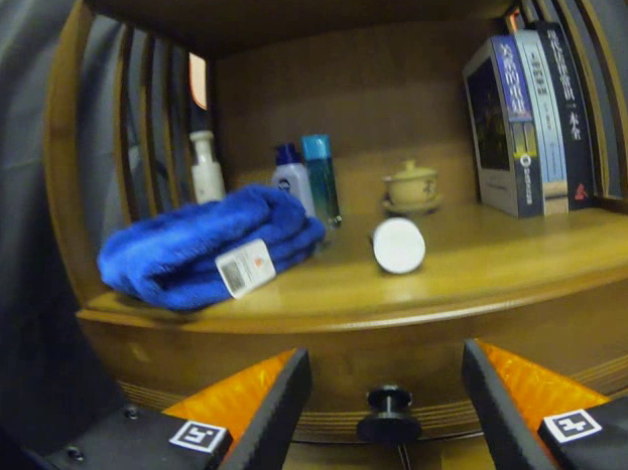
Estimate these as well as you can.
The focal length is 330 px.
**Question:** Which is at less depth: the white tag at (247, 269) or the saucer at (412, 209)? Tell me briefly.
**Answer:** The white tag is the nearer one.

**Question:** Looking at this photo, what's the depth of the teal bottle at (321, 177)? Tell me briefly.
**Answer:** Depth: 48.7cm.

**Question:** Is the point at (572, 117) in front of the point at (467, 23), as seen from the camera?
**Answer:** yep

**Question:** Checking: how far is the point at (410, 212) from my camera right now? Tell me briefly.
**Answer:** Estimated at 47.5cm.

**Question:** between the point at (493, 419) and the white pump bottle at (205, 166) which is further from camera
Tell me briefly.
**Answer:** Looks like the white pump bottle at (205, 166).

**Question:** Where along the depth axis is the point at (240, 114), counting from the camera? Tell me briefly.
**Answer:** About 59.5cm.

